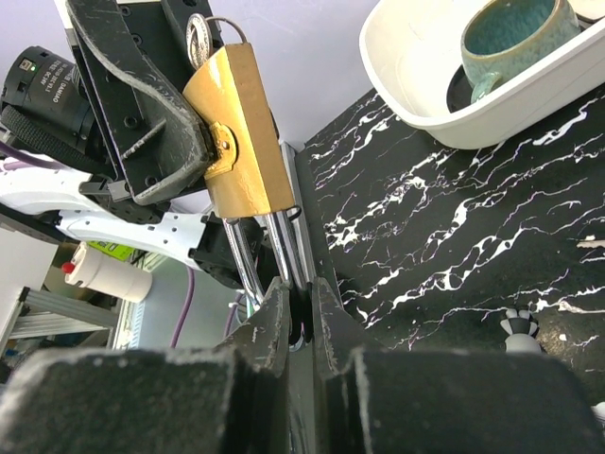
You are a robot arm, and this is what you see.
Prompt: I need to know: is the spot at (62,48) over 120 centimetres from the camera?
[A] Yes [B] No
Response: B

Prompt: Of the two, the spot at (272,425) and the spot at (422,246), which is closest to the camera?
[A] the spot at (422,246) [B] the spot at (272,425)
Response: B

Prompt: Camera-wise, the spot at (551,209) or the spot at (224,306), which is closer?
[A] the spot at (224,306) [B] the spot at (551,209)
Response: B

